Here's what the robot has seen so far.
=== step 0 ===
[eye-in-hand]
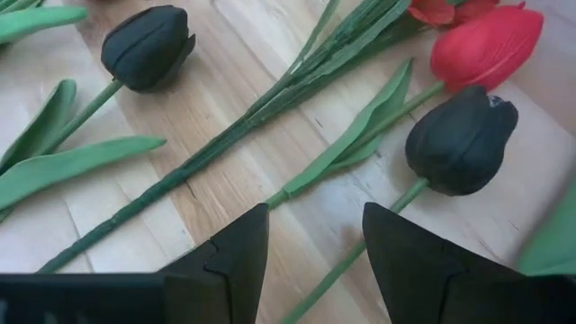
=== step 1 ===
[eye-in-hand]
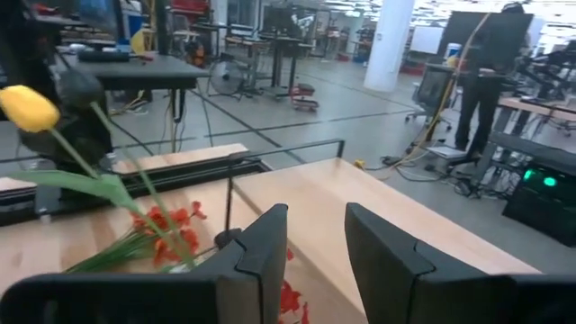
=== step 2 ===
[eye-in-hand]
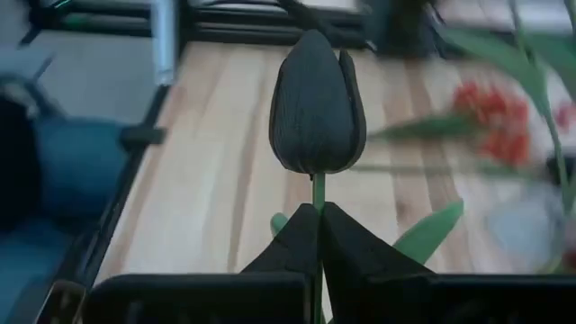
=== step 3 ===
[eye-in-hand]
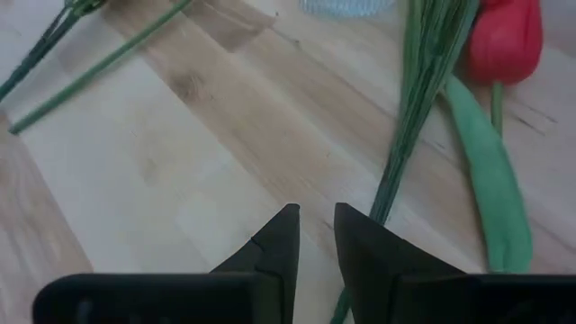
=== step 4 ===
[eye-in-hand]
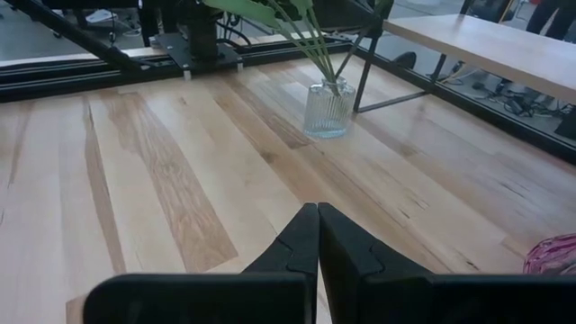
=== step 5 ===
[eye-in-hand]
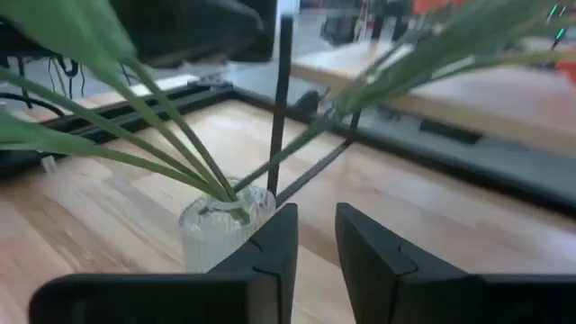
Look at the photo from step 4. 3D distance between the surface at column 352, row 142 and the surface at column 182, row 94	0.293 m.
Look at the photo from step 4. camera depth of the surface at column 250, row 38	0.715 m.
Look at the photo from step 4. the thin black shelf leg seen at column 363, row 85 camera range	0.465 m.
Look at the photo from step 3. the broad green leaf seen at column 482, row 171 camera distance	0.133 m.
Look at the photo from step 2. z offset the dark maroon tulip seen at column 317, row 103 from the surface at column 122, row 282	0.063 m.
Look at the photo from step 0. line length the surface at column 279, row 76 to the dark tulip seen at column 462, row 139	0.092 m.
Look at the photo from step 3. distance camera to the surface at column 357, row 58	0.176 m.
